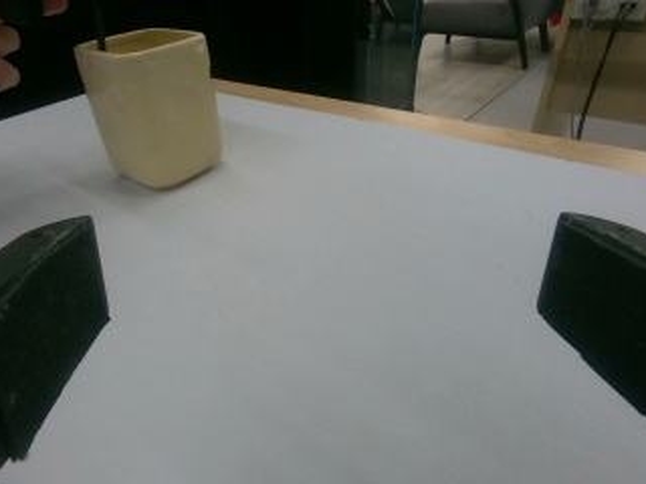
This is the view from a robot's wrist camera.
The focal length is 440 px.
Input: the cup near (x=146, y=75) broader than 70 mm
(Y/N)
Output: Y.
